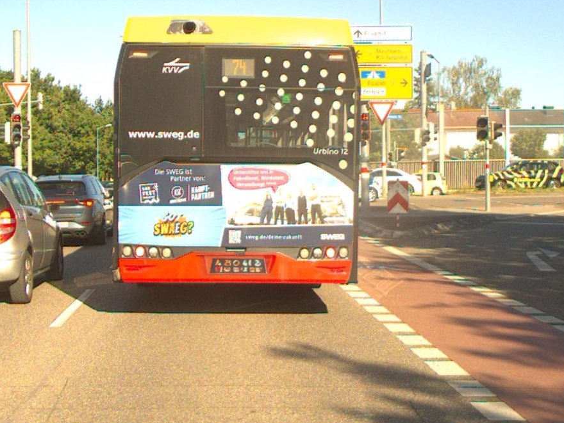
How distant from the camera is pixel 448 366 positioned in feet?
27.3

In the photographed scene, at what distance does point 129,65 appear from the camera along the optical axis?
10363 mm

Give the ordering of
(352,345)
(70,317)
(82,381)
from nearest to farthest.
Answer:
1. (82,381)
2. (352,345)
3. (70,317)

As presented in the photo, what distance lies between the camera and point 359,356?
888 centimetres

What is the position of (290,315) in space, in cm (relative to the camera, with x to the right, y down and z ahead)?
(8, 106, 1122)

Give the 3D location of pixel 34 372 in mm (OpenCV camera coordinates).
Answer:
(-1897, 1175, 7917)

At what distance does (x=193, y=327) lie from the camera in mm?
10233

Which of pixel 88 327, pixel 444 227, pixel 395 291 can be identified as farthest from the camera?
pixel 444 227

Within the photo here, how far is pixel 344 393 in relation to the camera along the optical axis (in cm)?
728

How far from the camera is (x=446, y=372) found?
8221 millimetres

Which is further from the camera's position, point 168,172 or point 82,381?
point 168,172

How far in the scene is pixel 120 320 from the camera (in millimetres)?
10635

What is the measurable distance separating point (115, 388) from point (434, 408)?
222 centimetres

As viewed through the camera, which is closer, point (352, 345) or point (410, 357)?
point (410, 357)

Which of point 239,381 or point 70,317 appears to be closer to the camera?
point 239,381

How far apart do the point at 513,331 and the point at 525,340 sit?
1.43ft

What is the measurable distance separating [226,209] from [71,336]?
6.58 ft

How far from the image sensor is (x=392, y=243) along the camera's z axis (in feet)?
72.8

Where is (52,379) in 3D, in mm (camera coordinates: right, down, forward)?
(-1700, 1184, 7643)

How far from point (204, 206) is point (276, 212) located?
28.9 inches

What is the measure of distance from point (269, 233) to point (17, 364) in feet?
10.5

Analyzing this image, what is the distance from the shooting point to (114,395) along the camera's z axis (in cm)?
725

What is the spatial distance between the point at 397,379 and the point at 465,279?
7452mm
